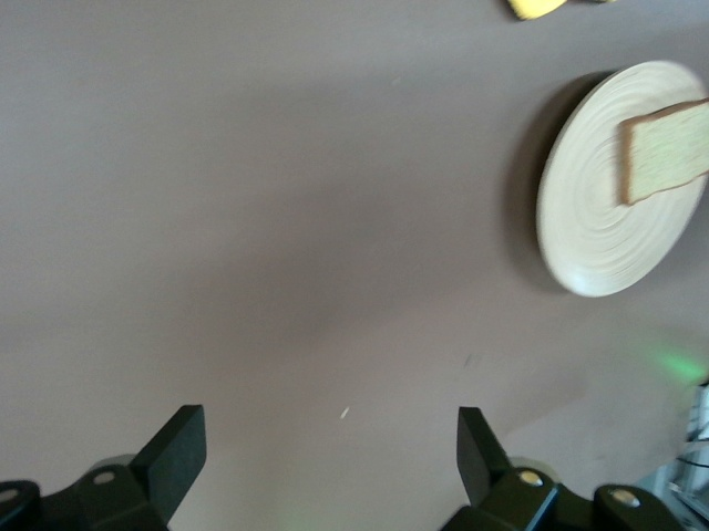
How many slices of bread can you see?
There is one slice in view.
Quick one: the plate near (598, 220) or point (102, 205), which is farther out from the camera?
plate near (598, 220)
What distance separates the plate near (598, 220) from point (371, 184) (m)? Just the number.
0.346
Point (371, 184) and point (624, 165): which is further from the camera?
point (624, 165)
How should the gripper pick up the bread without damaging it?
Grip it lightly by its crust edges so the soft middle doesn't get squashed.
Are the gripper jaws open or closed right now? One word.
Open
